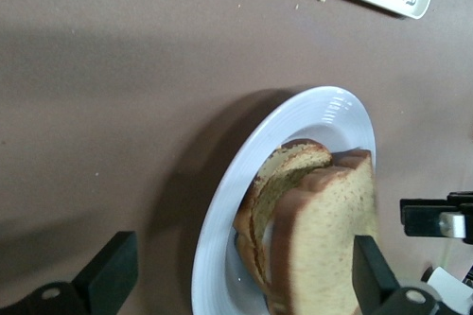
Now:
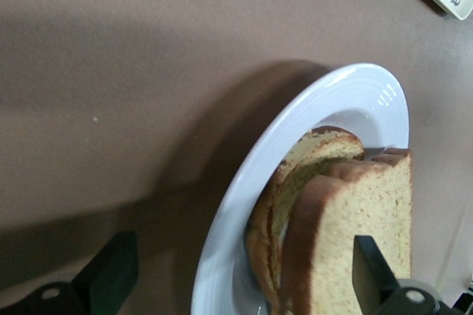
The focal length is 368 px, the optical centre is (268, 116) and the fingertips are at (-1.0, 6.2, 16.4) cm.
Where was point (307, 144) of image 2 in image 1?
[277, 159]
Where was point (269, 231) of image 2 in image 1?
[252, 236]
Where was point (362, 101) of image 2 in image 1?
[323, 116]
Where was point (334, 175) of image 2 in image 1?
[303, 187]
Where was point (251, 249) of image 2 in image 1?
[241, 251]
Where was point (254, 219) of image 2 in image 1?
[238, 227]
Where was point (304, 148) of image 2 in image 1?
[274, 163]
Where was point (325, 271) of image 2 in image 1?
[302, 268]
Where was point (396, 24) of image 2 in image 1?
[353, 36]
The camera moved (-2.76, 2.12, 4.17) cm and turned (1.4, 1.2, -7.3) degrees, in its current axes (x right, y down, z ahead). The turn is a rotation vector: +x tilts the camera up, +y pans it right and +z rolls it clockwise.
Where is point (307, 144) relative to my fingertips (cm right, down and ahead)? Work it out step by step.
Match in image 1: (277, 159)
Lens distortion: small
Without the rotation = (277, 159) rotated by (-1.4, -1.2, 7.3) degrees = (263, 168)
Disparity in x = 263 − 307 = -44 px
Pixels from centre = 263 − 268 = -5 px
Depth = (focal length × move right − pixels from centre × move ahead) / disparity = (368 × (-2.76) − (-5) × 4.17) / (-44) = (-1015.68 − (-20.85)) / (-44) = -994.83 / (-44) = 22.6 cm
Right of the camera = (x − centre x) × depth / focal length = (307 − 268) × 22.6 / 368 = 2.4 cm
Down from the camera = (y − centre y) × depth / focal length = (144 − 116) × 22.6 / 368 = 1.7 cm
Offset = (right, down, depth) − fingertips = (2.4, 1.7, 22.6) − (-1.0, 6.2, 16.4) = (3.4, -4.5, 6.2) cm
Would the fingertips close on that exact spot? no
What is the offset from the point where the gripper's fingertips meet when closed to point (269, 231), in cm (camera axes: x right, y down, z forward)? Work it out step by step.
Match in image 1: (252, 236)
Lens distortion: small
Without the rotation = (252, 236) rotated by (-1.4, -1.2, 7.3) degrees = (228, 243)
Disparity in x = 228 − 269 = -41 px
Pixels from centre = 228 − 268 = -40 px
Depth = (focal length × move right − pixels from centre × move ahead) / disparity = (368 × (-2.76) − (-40) × 4.17) / (-41) = (-1015.68 − (-166.8)) / (-41) = -848.88 / (-41) = 20.7 cm
Right of the camera = (x − centre x) × depth / focal length = (269 − 268) × 20.7 / 368 = 0.1 cm
Down from the camera = (y − centre y) × depth / focal length = (231 − 116) × 20.7 / 368 = 6.5 cm
Offset = (right, down, depth) − fingertips = (0.1, 6.5, 20.7) − (-1.0, 6.2, 16.4) = (1.1, 0.3, 4.3) cm
Would the fingertips close on that exact spot? no
